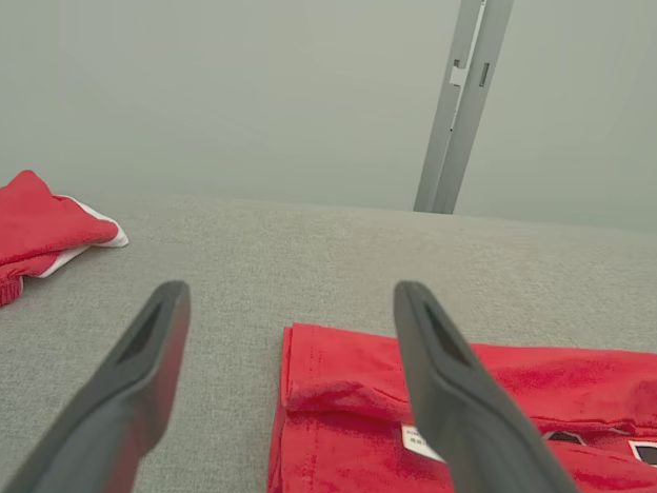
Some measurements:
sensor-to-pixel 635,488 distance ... 0.26 m.
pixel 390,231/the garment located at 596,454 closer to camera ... The garment located at 596,454.
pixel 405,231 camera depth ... 0.51 m.
